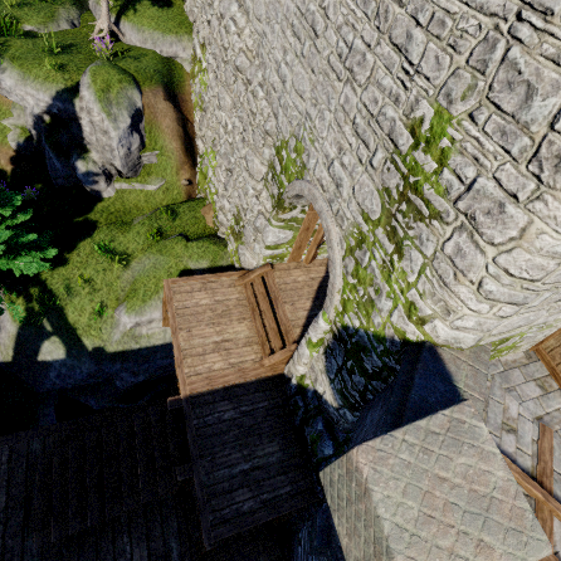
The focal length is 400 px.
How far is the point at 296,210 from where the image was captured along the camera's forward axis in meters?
9.90

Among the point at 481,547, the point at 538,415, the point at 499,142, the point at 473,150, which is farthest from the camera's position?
the point at 538,415

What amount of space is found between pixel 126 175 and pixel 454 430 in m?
12.1

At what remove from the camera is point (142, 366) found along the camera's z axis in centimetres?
1292

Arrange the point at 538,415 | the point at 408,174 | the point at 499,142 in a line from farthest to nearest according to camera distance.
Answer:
the point at 538,415, the point at 408,174, the point at 499,142

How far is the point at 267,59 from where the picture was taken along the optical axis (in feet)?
32.3

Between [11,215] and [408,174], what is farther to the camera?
[11,215]

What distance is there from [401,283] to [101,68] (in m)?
11.1

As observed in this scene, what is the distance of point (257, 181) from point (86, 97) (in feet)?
18.0

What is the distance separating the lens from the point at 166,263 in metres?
12.4

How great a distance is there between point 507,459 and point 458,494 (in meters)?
2.81

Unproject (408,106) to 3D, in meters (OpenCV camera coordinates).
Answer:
(1.78, -2.44, 5.25)

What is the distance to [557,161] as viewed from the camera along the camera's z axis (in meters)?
3.47

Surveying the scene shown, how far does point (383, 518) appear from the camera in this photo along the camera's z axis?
12.7ft

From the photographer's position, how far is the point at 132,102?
1218 cm

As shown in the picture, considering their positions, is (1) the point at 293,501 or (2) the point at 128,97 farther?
(2) the point at 128,97

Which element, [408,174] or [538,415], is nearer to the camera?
[408,174]

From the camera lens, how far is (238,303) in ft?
36.9

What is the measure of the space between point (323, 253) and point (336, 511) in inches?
315

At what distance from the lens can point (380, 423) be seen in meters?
6.24

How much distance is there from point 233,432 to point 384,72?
7853 millimetres

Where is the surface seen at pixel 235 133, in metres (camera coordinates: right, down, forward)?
(-1.29, -4.37, 11.68)

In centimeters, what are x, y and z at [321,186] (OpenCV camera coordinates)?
(85, -193, 796)
